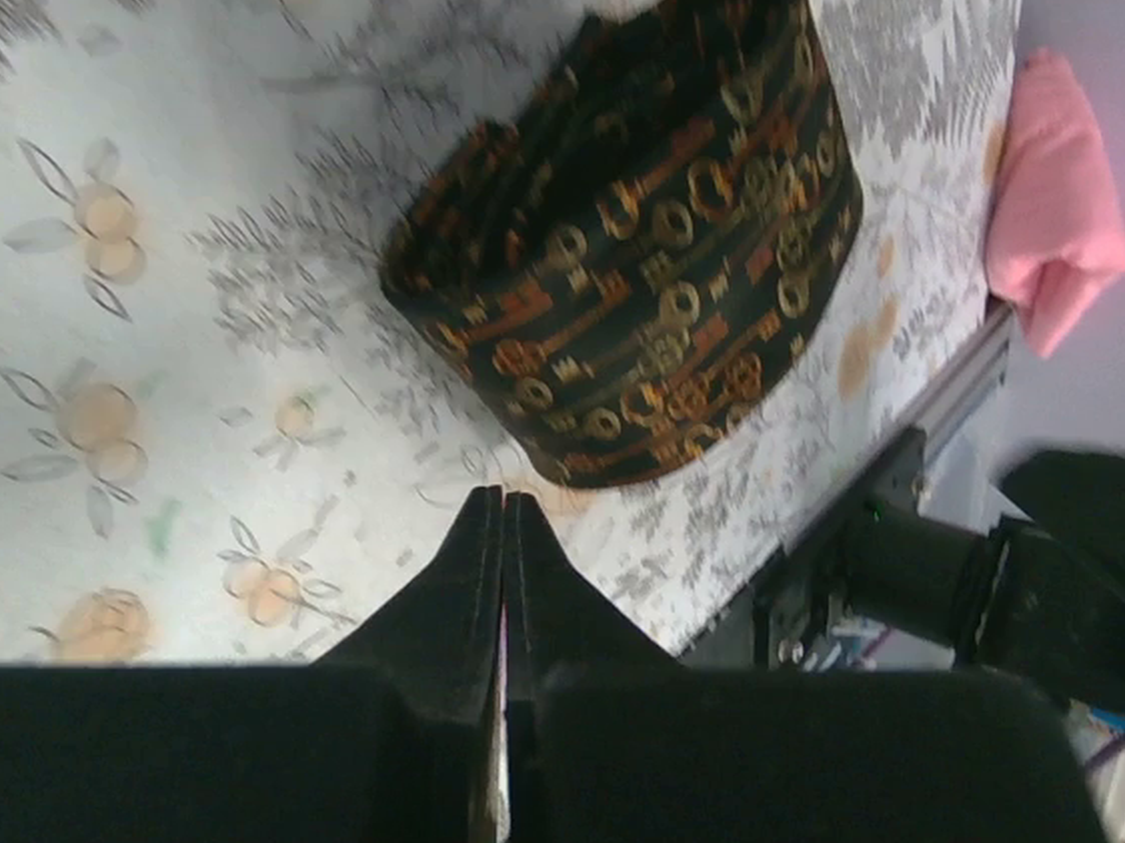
distance from camera to the pink cloth, in cm? Number only.

53.1

I'm curious how long the pink cloth is. Use cm. Number only.

17.4

